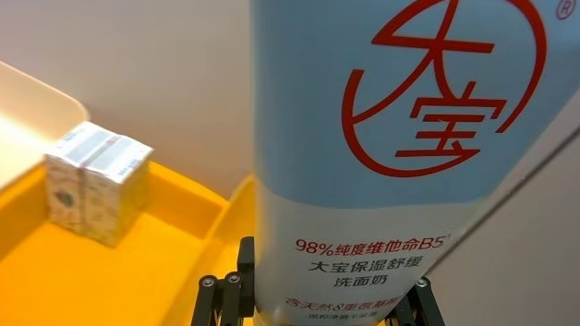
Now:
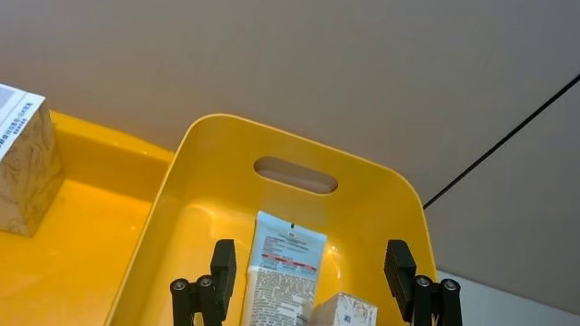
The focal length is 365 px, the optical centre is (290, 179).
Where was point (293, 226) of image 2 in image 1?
hidden
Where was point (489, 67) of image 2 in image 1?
hidden
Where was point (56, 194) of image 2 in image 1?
[135, 222]
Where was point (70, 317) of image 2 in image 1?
[130, 313]
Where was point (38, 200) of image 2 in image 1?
[126, 221]
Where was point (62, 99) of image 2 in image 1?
[156, 153]
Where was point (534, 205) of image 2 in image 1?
[519, 281]
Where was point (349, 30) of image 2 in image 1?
hidden
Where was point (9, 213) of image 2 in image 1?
[107, 225]
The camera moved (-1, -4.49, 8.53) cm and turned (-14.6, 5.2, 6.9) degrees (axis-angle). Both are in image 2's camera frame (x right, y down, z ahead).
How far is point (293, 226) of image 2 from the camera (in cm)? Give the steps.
Match in image 1: hidden, so can't triangulate
Estimated depth ≈ 37.5 cm
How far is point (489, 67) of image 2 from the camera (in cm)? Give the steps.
Match in image 1: hidden, so can't triangulate
Estimated depth ≈ 23.4 cm
